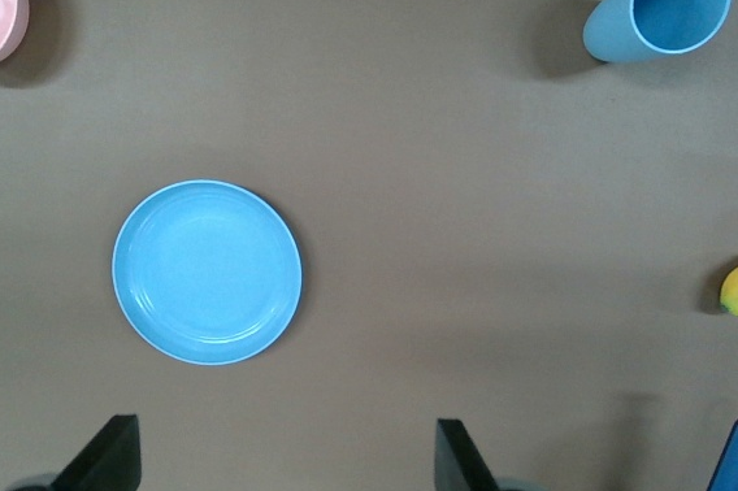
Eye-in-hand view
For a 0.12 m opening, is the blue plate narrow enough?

No.

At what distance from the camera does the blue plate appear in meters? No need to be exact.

0.54

